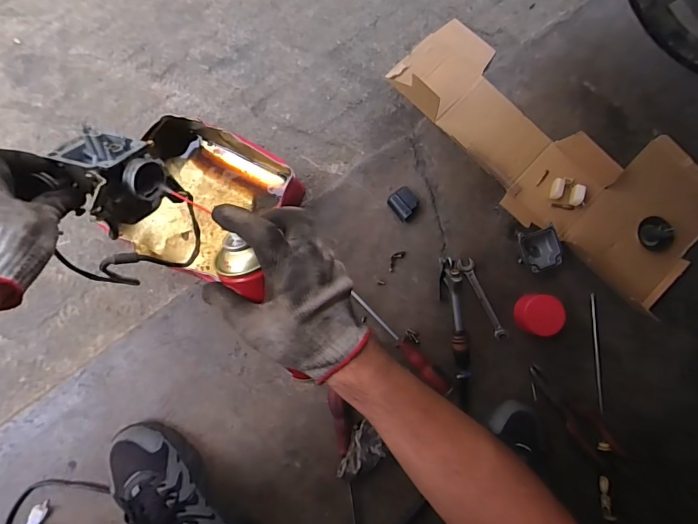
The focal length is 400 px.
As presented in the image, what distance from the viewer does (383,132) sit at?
2.277ft

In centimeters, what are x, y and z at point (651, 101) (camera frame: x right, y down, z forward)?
(55.9, -29.7, 66.8)

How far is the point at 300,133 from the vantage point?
28.51 inches

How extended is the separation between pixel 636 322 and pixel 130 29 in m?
1.085

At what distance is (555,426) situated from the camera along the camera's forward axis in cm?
61.0

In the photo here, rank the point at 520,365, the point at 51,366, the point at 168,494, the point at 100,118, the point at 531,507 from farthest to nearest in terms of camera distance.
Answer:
the point at 100,118
the point at 51,366
the point at 520,365
the point at 168,494
the point at 531,507

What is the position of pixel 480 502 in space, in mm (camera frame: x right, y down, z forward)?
(108, 193, 308)

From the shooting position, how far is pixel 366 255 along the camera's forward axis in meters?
0.663

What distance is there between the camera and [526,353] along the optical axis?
0.628m

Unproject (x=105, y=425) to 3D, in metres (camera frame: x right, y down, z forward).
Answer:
(-0.373, 0.255, 0.667)

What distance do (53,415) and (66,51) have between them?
2.272 feet

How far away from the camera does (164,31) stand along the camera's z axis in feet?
2.696

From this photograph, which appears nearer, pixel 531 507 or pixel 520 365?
pixel 531 507

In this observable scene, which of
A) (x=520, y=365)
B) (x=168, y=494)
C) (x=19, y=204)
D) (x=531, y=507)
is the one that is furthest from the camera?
(x=520, y=365)

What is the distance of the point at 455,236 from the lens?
656 mm

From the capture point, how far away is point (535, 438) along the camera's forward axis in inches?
22.83

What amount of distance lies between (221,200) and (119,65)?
1.210ft

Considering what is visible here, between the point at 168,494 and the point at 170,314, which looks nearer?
the point at 168,494

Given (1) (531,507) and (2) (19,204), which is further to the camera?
(2) (19,204)

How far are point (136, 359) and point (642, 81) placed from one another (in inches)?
39.65

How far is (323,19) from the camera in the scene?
0.771m

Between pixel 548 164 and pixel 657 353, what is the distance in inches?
14.04

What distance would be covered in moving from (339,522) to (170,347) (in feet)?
1.254
